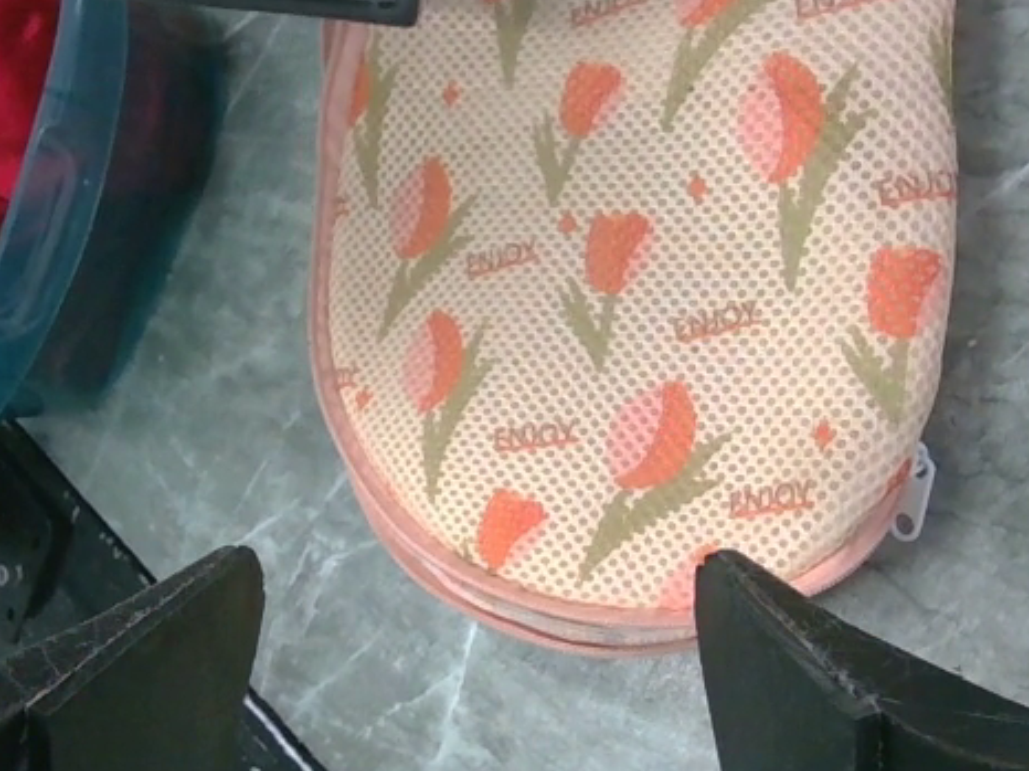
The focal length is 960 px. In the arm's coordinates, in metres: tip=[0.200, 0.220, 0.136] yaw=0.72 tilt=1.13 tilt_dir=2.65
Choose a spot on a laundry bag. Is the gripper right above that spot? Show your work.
Laundry bag: pixel (630, 299)
Going straight down, the gripper lands at: (786, 573)
Gap right in the image ~ -0.030 m
Gap up in the image ~ 0.072 m
Image right, in the arm's axes = (cos(yaw), sin(yaw)) = (cos(0.72), sin(0.72)) = (0.752, 0.659)
Image up, in the arm's axes = (-sin(yaw), cos(yaw)) = (-0.659, 0.752)
Move = gap right * image right + gap up * image up = -0.030 * (0.752, 0.659) + 0.072 * (-0.659, 0.752) = (-0.070, 0.034) m
Target = tip + move = (0.200, 0.220) + (-0.070, 0.034) = (0.130, 0.254) m
Length of the move = sqrt((-0.070)**2 + 0.034**2) = 0.078 m
Lined up (within 0.02 m)? 0.078 >= 0.02, so no
